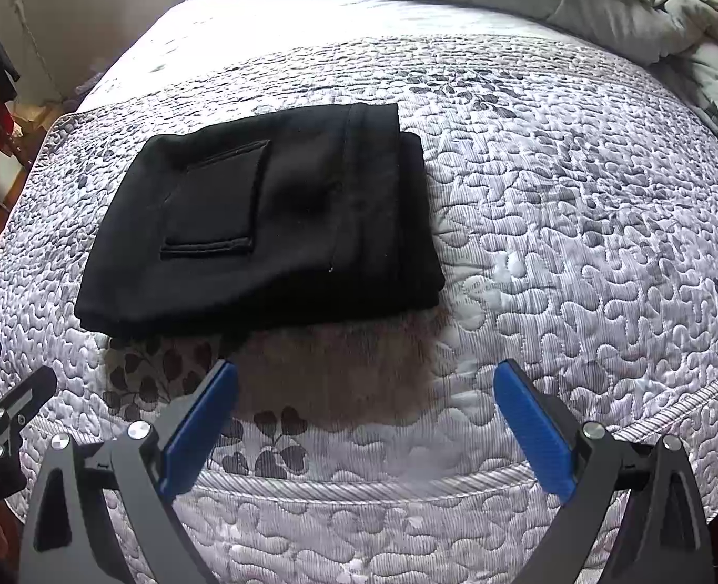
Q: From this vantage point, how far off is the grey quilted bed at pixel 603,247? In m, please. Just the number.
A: 0.223
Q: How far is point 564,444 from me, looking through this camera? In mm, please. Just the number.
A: 66
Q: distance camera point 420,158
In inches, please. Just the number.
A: 10.2
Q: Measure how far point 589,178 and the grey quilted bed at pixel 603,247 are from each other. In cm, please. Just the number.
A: 8.5
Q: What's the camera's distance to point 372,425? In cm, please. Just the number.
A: 20.2
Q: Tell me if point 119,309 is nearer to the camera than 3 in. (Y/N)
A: N
